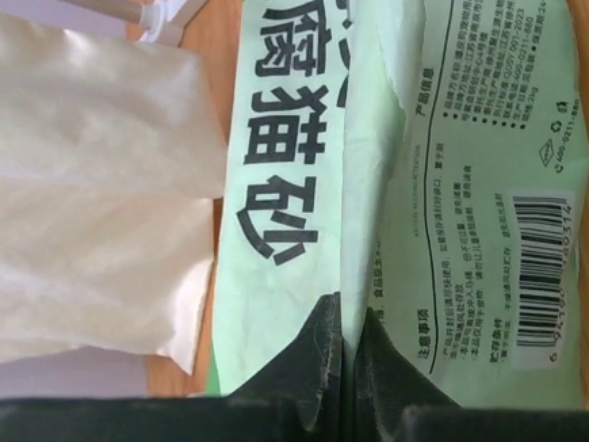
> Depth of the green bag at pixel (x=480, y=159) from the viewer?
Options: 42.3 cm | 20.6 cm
20.6 cm
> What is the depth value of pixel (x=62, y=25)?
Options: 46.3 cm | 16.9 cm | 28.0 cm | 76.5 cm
76.5 cm
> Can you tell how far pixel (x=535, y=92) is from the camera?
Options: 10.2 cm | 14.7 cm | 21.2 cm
21.2 cm
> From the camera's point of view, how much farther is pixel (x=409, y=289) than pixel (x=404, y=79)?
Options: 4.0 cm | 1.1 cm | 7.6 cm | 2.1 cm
7.6 cm
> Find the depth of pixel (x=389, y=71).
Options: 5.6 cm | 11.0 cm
11.0 cm
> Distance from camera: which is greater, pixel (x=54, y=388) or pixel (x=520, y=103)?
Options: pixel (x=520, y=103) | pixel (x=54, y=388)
pixel (x=54, y=388)
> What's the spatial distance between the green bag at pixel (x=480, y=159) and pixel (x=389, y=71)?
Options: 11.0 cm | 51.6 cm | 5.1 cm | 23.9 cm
11.0 cm
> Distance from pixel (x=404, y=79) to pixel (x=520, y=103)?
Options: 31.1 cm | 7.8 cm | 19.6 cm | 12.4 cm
12.4 cm
